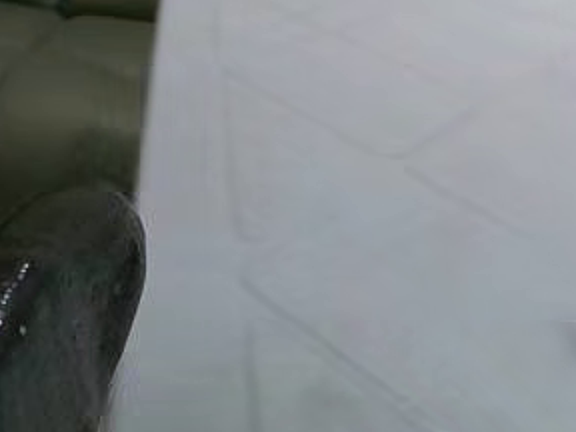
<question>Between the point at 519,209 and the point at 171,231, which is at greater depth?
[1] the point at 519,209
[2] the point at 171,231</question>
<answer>1</answer>
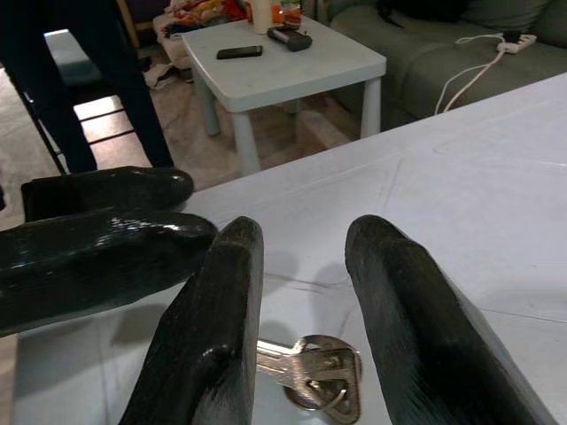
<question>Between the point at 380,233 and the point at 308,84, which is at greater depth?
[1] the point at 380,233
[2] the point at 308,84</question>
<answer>2</answer>
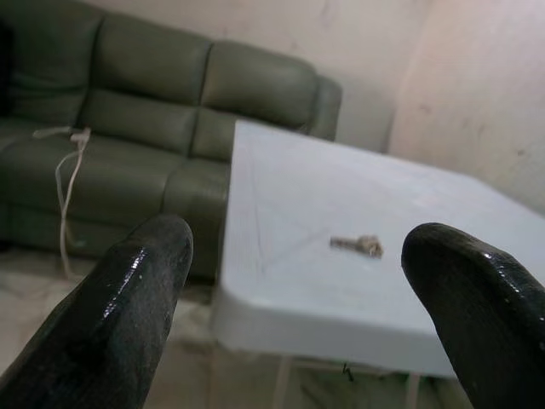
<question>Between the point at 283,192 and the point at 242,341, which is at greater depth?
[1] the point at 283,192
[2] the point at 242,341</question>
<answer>1</answer>
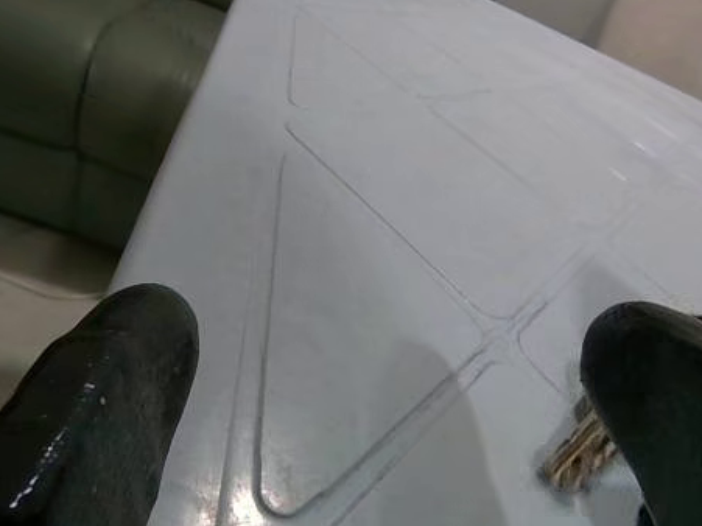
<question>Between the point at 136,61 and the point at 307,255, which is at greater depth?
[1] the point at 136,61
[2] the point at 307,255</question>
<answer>1</answer>
